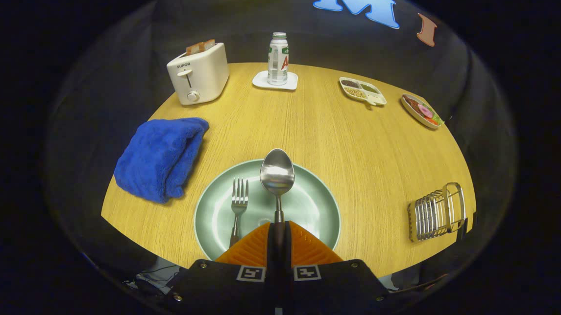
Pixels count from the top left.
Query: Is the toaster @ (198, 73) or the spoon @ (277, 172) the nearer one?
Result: the spoon
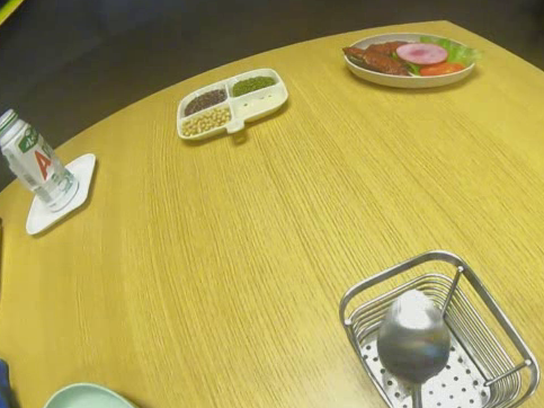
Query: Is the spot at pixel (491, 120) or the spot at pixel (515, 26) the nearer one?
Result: the spot at pixel (491, 120)
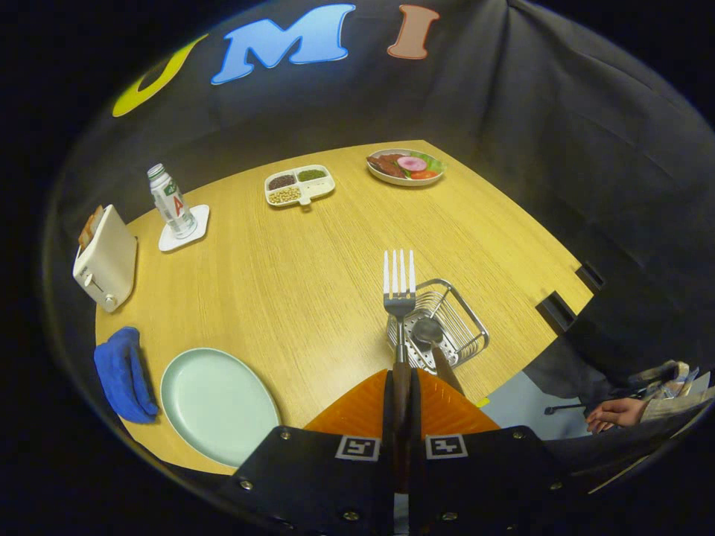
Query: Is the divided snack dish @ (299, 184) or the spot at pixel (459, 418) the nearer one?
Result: the spot at pixel (459, 418)
